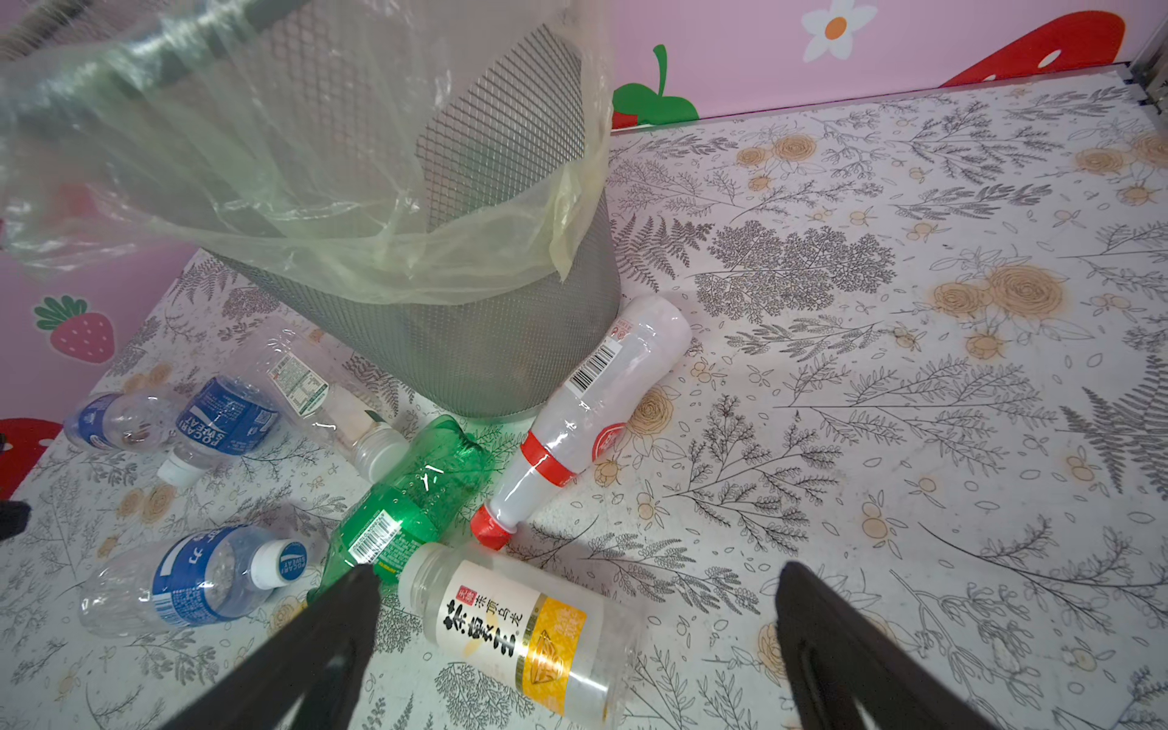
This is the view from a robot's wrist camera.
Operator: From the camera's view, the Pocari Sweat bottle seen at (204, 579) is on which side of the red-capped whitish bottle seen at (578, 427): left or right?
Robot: left
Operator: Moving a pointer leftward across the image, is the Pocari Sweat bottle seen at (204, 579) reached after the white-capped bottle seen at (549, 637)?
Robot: yes
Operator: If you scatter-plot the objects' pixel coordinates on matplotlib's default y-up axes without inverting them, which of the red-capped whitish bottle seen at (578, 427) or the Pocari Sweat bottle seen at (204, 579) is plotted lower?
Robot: the red-capped whitish bottle
